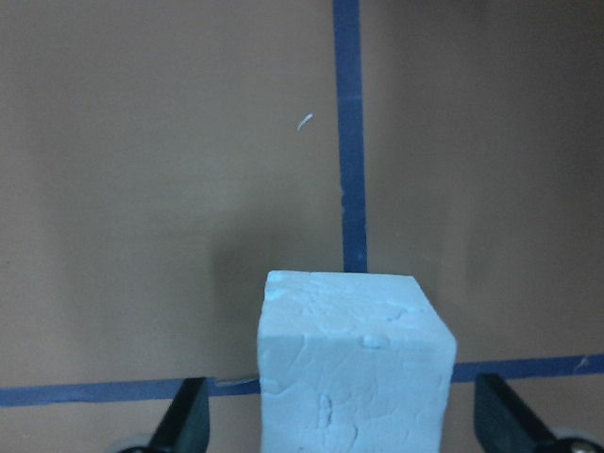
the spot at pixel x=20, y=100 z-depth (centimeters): 17.8
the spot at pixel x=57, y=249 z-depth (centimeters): 19.6
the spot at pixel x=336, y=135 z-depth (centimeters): 18.3
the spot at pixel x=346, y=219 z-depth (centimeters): 19.1
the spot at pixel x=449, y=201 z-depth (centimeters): 18.9
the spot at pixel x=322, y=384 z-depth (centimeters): 15.3
